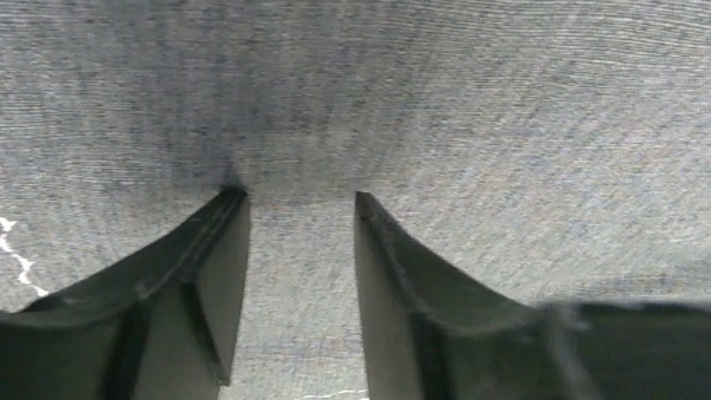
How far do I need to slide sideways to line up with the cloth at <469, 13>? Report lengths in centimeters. right 4
